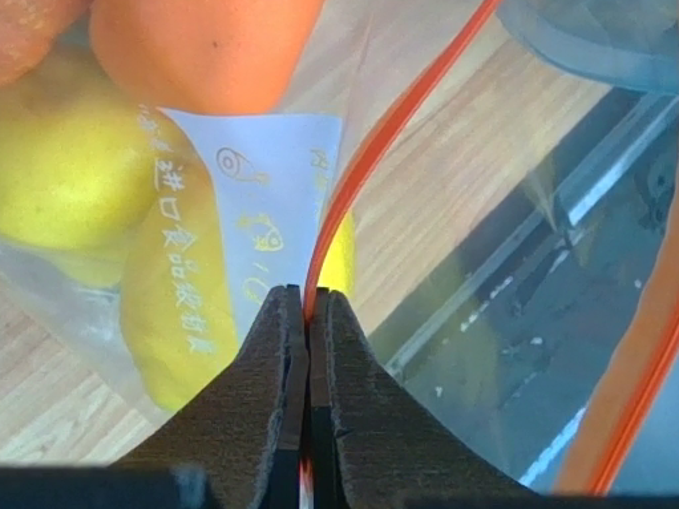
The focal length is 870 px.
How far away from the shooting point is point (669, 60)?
13.78 inches

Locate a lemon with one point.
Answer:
(51, 157)

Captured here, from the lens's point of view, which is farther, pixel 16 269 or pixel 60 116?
pixel 16 269

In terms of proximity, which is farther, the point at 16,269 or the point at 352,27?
the point at 352,27

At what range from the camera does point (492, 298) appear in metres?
0.462

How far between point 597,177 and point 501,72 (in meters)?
0.101

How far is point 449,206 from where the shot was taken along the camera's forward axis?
1.397 feet

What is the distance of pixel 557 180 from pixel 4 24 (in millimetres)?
320

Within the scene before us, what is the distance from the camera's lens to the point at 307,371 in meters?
0.108

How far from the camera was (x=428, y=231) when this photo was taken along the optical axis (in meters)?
0.423

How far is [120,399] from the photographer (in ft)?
1.172

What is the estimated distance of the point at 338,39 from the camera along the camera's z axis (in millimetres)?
362

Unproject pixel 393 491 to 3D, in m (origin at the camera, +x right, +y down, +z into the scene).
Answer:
(0.004, 0.019, 0.072)

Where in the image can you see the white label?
(261,164)

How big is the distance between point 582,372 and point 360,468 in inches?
18.21

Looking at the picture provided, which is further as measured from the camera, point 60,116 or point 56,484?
point 60,116

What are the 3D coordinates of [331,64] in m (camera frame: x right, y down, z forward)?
(-0.004, -0.081, 0.365)

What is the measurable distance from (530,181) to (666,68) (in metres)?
0.114

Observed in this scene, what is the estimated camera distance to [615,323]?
0.519m
